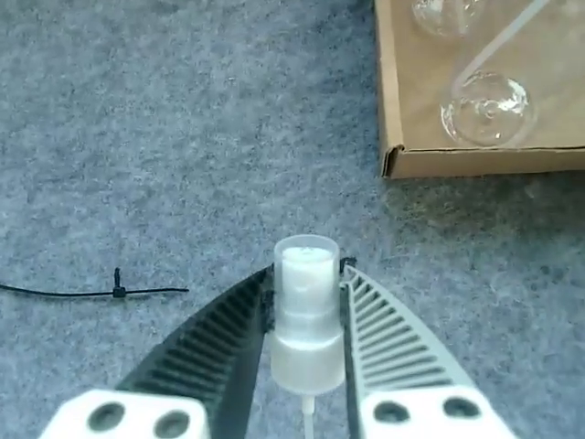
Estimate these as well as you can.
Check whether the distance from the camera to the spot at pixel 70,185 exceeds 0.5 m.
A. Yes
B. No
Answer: B. No
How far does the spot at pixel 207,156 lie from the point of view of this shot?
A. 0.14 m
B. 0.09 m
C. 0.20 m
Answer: C. 0.20 m
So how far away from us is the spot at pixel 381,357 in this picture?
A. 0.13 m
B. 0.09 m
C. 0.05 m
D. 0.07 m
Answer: B. 0.09 m
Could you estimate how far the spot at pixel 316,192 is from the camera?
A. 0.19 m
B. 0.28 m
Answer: A. 0.19 m
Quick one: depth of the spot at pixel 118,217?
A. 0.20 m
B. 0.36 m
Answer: A. 0.20 m
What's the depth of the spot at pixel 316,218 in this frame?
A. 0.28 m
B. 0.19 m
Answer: B. 0.19 m
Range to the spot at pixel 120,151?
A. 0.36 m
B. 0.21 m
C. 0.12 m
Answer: B. 0.21 m
